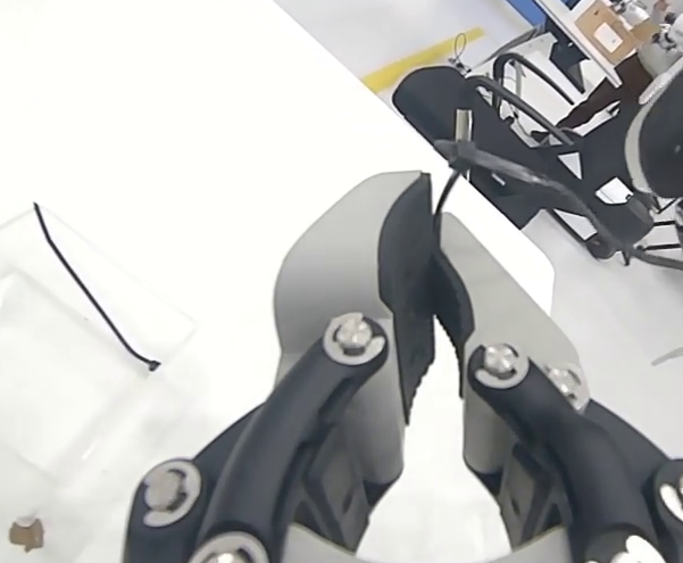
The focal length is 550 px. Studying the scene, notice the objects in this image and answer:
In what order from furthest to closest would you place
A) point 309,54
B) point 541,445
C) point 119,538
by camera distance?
point 309,54
point 119,538
point 541,445

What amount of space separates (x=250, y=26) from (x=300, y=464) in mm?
615

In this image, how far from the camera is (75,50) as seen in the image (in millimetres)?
407

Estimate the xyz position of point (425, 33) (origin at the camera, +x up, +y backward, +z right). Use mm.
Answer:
(1717, -3568, 568)

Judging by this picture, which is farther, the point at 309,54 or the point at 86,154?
the point at 309,54

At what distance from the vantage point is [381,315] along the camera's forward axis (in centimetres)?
9.3

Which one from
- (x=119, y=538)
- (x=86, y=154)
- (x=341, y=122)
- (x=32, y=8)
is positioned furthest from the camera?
(x=341, y=122)

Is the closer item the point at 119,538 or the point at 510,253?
the point at 119,538

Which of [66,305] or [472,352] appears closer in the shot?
[472,352]

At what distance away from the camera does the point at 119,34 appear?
450 millimetres

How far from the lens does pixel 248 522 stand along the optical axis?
69 millimetres

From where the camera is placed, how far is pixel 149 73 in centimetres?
44.4

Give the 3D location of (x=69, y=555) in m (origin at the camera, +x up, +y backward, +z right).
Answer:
(-0.105, -0.235, -0.104)

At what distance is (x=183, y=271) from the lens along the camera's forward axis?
34.7 centimetres

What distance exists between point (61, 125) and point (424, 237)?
32.8 cm

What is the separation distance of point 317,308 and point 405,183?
0.031m

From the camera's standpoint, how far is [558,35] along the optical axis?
221.0 centimetres

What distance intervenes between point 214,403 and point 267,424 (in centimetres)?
23.9

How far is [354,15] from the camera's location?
2.960 metres

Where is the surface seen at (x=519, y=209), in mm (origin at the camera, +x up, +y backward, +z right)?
(179, -1333, 454)

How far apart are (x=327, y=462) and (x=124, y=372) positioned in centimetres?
23.3

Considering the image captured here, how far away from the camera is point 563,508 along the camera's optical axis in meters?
0.071
